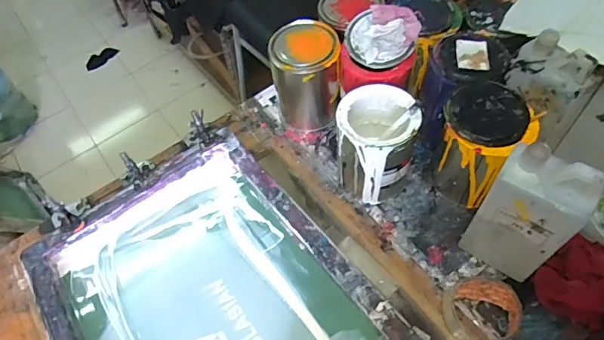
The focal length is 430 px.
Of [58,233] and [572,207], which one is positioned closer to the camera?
[572,207]

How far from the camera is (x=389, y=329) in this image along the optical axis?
491 millimetres

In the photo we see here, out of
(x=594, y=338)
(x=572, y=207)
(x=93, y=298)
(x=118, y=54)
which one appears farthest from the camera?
(x=118, y=54)

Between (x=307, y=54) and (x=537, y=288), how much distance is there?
1.477 feet

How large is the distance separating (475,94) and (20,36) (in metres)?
2.233

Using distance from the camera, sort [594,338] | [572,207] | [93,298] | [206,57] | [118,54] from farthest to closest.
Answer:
[118,54]
[206,57]
[93,298]
[594,338]
[572,207]

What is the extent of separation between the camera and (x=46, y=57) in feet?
6.473

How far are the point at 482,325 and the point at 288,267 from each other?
26.1cm

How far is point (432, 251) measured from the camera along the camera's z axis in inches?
23.85

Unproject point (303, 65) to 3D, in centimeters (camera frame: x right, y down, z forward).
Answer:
(0.3, -15.4, 62.8)

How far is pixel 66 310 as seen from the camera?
562 millimetres

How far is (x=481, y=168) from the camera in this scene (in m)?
0.553

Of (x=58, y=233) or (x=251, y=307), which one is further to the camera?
(x=58, y=233)

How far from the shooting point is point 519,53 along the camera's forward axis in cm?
54.4

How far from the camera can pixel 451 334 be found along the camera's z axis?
0.541m

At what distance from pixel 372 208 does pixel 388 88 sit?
0.596 ft

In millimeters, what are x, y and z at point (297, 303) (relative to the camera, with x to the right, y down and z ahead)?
(-6, 173, 555)

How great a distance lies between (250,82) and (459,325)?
0.881 meters

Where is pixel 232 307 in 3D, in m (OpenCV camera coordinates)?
(-0.091, 0.181, 0.563)

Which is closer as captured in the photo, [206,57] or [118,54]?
[206,57]

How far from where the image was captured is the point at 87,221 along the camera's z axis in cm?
63.1

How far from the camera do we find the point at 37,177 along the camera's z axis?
1682mm

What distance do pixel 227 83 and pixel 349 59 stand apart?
3.675 feet
